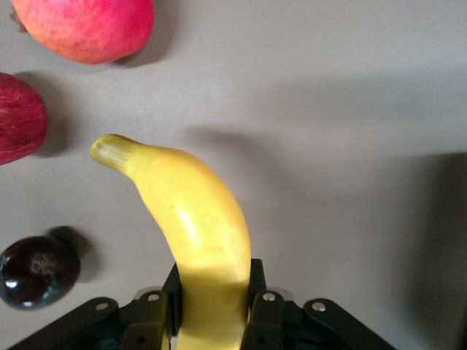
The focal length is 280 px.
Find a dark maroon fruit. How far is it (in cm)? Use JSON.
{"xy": [37, 270], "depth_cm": 21.9}
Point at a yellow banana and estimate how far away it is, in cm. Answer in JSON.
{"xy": [197, 218], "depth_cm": 11.8}
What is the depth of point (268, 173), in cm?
22.6
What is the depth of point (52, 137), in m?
0.238
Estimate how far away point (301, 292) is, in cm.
25.1
